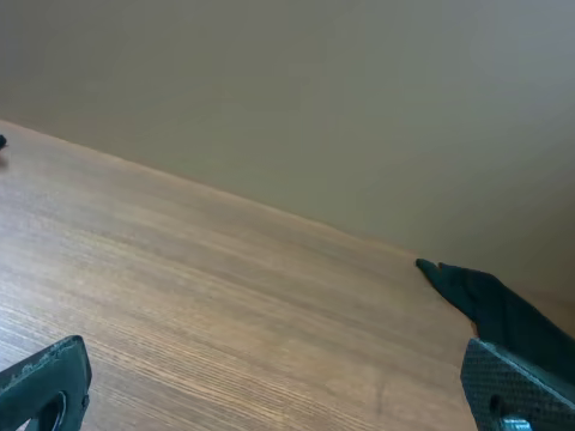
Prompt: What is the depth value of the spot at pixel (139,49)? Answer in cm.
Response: 58.2 centimeters

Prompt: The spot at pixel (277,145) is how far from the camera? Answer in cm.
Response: 59.9 centimeters

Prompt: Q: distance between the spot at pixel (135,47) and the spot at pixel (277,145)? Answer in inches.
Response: 10.2 inches

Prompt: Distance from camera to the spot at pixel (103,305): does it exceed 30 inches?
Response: No

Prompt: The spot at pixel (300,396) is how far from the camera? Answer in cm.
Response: 31.9 centimeters

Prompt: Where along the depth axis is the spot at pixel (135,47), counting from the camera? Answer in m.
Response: 0.582 meters

